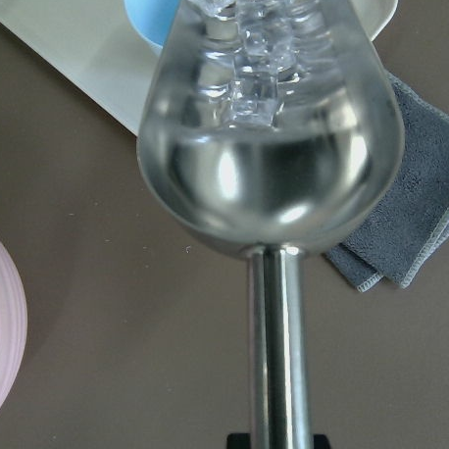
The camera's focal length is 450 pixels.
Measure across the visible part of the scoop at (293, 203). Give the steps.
Actual size ≈ 6.3 cm
Endpoints: (203, 241), (399, 161)
Size in pixels = sqrt((399 - 203)^2 + (241 - 161)^2) = 212 px
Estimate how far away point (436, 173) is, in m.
0.328
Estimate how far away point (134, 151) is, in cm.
35.3
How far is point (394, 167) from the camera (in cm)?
13.3
